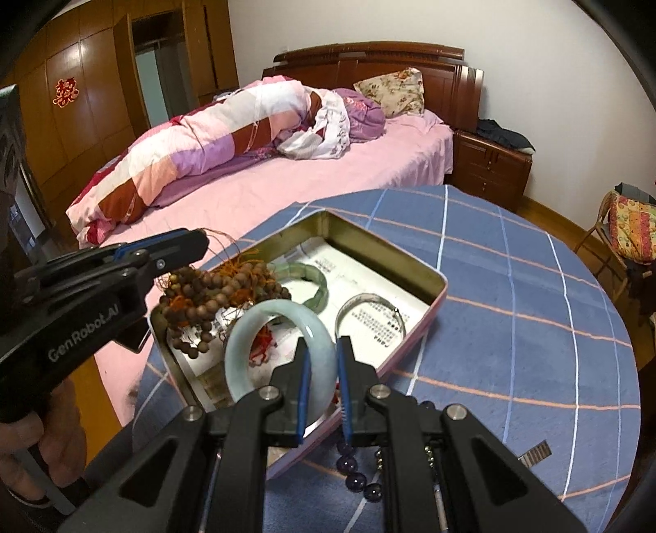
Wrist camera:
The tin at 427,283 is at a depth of 7.8 in.
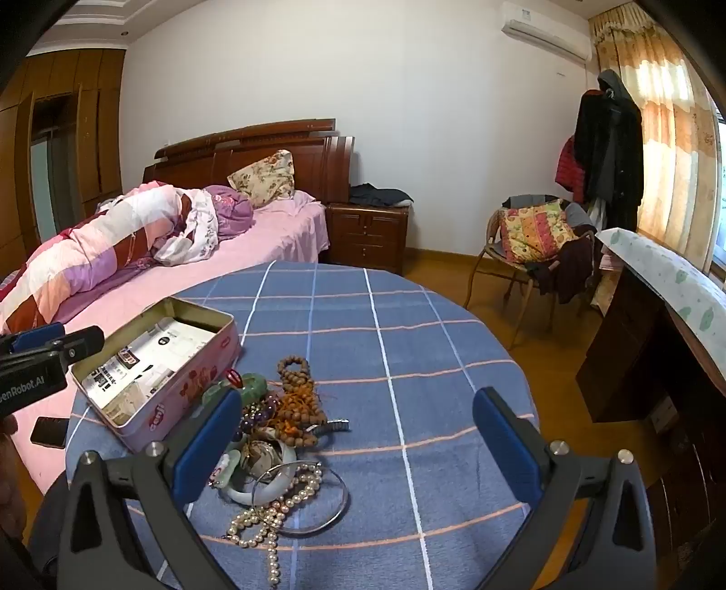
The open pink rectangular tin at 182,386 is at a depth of 9.3 in.
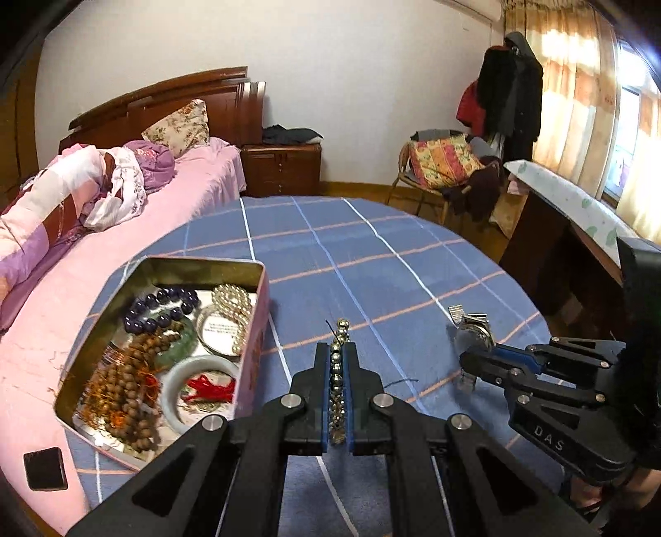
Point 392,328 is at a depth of 9.9 in.
